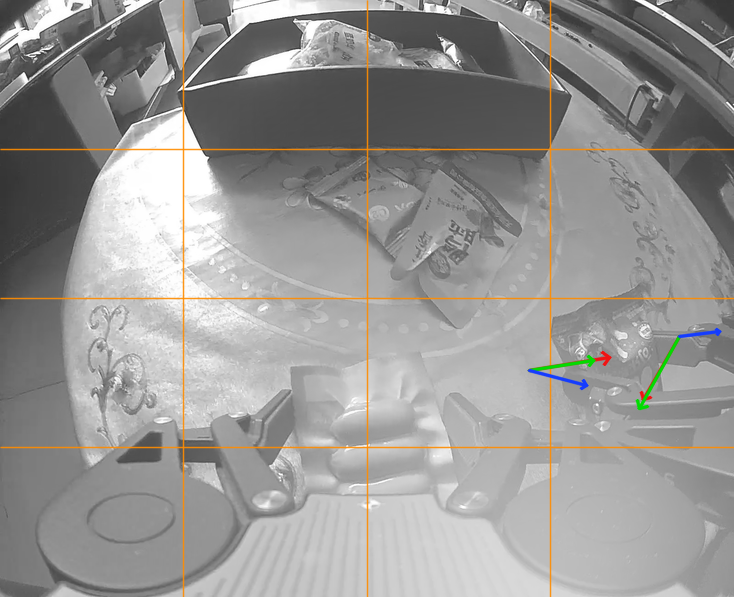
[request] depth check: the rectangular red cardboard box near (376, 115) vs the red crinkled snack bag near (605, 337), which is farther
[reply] rectangular red cardboard box
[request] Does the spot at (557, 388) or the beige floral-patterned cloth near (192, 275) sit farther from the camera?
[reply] beige floral-patterned cloth near (192, 275)
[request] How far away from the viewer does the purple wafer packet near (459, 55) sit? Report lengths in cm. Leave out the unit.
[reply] 21.4
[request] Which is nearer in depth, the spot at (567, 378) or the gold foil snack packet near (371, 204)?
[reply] spot at (567, 378)
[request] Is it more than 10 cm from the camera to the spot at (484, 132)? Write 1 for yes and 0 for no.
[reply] 1
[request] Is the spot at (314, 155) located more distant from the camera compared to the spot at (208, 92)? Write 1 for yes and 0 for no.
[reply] 1
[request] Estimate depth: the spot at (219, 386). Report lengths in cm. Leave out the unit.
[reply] 15.8
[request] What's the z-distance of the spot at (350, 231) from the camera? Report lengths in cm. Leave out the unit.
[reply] 19.6
